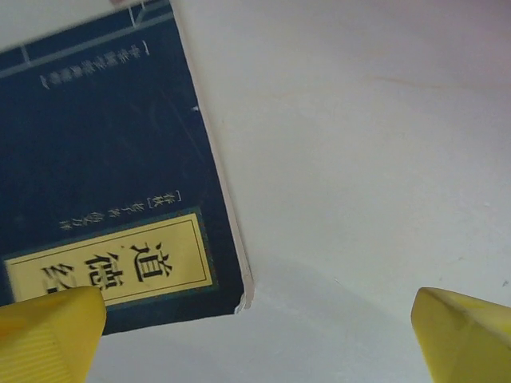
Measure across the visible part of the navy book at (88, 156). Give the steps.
Real span ≈ 13.3 cm
Opposite edges: (55, 33), (136, 328)
Span in pixels = sqrt((136 - 55)^2 + (328 - 33)^2) = 306 px
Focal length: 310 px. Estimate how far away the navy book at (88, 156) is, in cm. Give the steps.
Distance = focal length * real span / span in pixels = 310 * 13.3 / 306 = 13.5 cm
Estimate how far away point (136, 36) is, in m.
0.13
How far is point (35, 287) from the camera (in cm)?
14.2
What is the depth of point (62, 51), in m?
0.13
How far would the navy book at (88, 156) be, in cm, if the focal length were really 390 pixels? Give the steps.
Distance = focal length * real span / span in pixels = 390 * 13.3 / 306 = 17.0 cm
